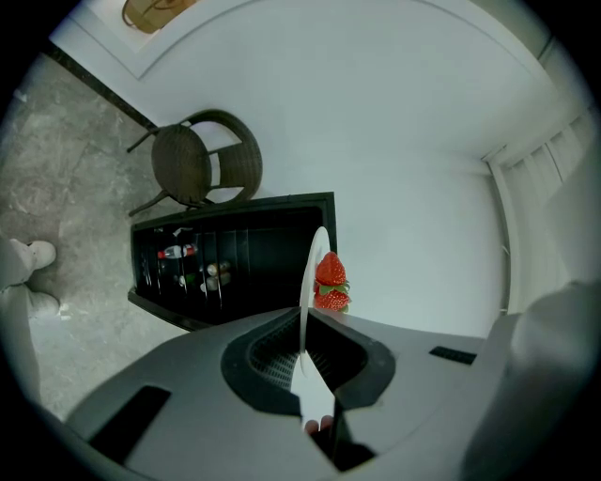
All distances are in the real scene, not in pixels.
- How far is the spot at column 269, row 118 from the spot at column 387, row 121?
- approximately 70.1 centimeters
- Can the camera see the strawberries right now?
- yep
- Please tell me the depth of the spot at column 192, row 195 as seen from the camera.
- approximately 61.5 centimeters
